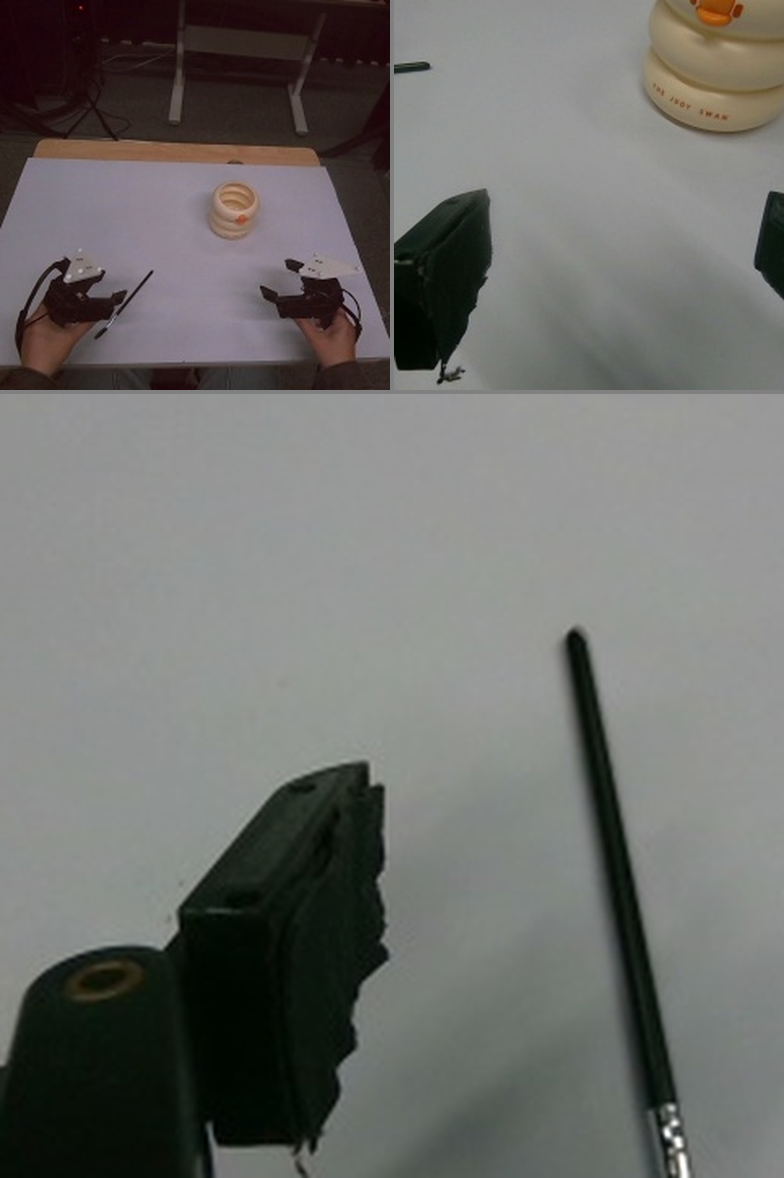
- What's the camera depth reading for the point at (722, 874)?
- 6.6 inches.
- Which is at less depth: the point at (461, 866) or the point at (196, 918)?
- The point at (196, 918).
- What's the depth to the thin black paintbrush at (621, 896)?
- 6.6 inches.
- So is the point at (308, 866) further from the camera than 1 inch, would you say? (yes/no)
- Yes.
